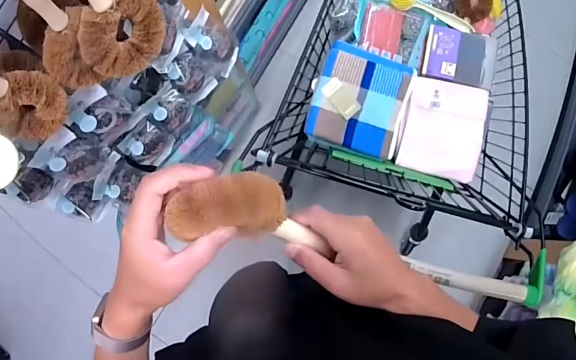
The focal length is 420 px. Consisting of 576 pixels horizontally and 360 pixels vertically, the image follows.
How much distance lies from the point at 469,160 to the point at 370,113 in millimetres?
258

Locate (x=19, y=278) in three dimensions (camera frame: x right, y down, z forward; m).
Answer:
(-1.401, 0.585, 1.862)

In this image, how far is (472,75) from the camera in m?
0.83

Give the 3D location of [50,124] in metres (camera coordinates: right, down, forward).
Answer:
(-0.252, -0.053, 0.390)

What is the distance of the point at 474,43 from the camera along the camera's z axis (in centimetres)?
81.8

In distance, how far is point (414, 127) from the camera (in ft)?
2.83

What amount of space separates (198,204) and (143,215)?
0.04 metres

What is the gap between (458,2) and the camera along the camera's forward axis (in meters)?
0.86

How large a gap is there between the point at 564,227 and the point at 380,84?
1065 millimetres

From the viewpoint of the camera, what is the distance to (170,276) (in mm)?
298

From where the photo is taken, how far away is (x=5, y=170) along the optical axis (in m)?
0.35

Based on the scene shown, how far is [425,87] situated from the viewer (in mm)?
859

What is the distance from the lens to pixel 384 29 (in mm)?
865

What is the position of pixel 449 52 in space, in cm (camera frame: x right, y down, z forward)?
(36.0, -26.5, 83.6)

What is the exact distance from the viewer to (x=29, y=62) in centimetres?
37.0
